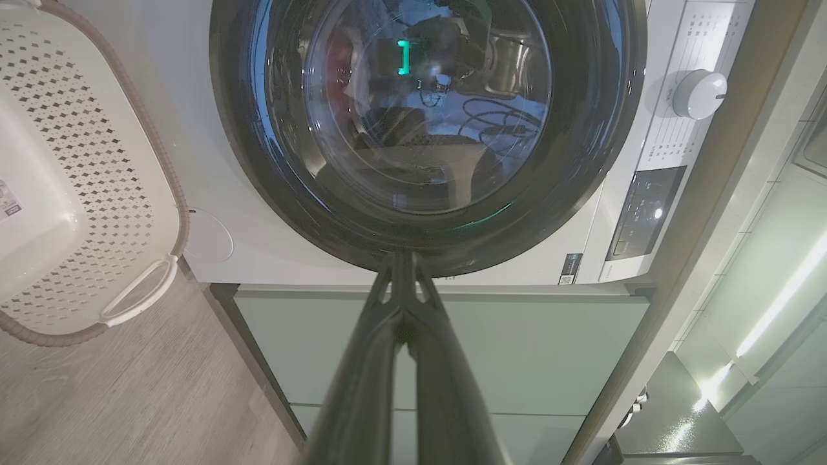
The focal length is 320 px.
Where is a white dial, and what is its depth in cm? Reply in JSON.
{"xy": [699, 94], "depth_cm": 35.8}
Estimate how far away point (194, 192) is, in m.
0.489
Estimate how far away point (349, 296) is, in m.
0.592
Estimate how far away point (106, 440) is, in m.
0.445
